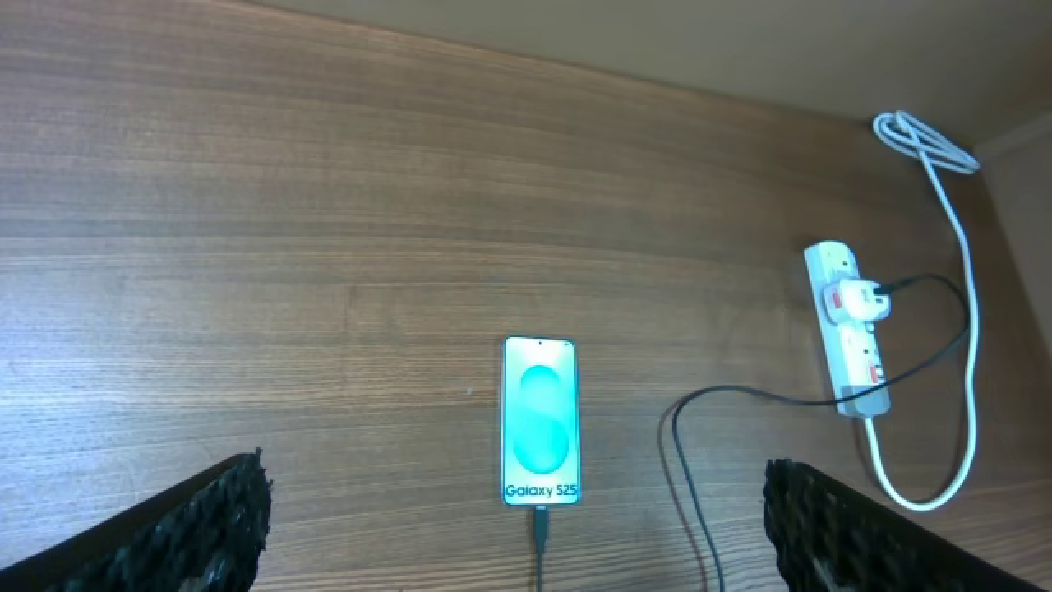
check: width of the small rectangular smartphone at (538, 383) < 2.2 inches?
no

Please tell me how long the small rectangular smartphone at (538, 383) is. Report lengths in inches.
about 5.7 inches

